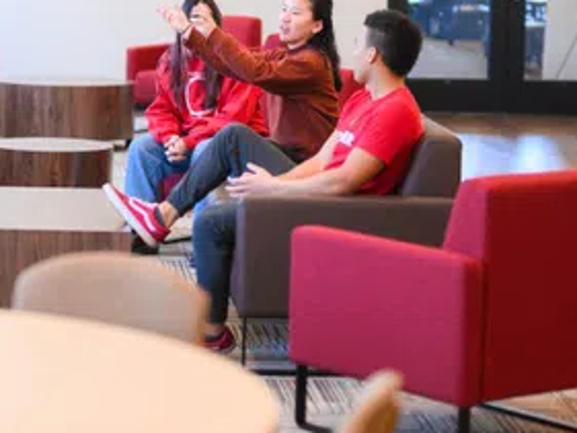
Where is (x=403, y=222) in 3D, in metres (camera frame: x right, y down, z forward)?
(0.39, 0.02, 6.10)

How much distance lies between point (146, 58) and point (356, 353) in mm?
8352

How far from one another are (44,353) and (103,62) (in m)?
12.4

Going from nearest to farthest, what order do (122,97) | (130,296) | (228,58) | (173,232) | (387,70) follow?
(130,296), (387,70), (228,58), (173,232), (122,97)

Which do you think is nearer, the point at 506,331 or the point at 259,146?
the point at 506,331

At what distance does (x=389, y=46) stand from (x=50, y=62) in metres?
9.66

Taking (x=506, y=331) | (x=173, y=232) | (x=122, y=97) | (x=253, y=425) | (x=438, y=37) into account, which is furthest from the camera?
(x=438, y=37)

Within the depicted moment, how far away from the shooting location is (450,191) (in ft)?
20.3

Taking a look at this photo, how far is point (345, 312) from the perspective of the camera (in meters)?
5.40

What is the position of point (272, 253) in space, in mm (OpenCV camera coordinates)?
(-58, 128, 6097)

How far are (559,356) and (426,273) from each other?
1.69ft

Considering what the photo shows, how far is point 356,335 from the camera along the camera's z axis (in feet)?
17.6

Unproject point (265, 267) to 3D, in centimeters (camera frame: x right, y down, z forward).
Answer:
(-8, 18, 610)

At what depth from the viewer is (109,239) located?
6433 millimetres

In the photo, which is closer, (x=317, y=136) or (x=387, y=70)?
(x=387, y=70)

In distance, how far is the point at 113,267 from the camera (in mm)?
3678

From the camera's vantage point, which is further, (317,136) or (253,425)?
(317,136)

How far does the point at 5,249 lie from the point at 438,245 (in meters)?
1.60

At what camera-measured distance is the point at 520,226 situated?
5.16m

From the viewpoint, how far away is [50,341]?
3.27m

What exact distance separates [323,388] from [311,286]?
803mm

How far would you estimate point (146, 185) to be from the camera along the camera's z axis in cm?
845

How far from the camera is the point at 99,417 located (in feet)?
9.17
